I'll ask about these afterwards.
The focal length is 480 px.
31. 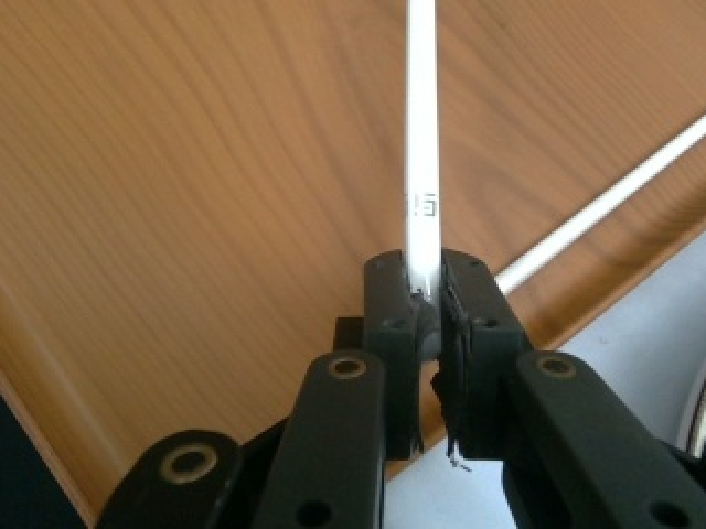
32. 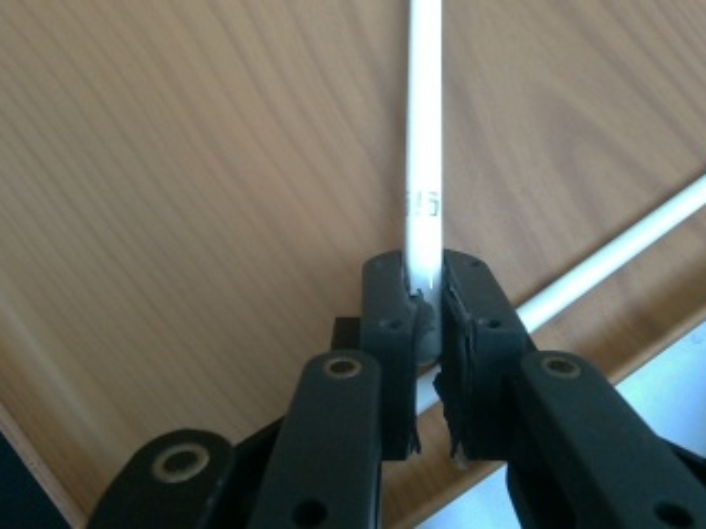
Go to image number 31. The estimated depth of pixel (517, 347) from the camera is 74 mm.
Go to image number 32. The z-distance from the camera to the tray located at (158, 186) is 115 mm.
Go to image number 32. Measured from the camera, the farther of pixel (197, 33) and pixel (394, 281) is pixel (197, 33).
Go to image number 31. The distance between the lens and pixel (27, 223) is 149 mm.
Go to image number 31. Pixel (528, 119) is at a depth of 145 mm.
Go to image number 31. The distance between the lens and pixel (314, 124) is 148 mm.
